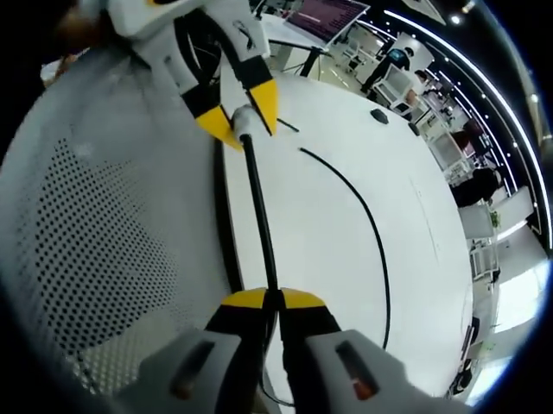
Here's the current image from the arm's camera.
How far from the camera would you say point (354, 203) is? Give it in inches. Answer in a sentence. Point (354, 203) appears at a camera distance of 13.3 inches.
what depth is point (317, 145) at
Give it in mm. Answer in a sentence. Point (317, 145) appears at a camera distance of 372 millimetres.
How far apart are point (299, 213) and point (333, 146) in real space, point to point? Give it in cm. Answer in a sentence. A straight line from point (299, 213) to point (333, 146) would be 21.0 centimetres long.
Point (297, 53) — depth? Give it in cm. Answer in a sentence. From where the picture was taken, point (297, 53) is about 142.9 centimetres away.
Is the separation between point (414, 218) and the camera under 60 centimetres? Yes
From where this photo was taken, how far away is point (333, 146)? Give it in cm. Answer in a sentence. Point (333, 146) sits 39.1 centimetres from the camera.
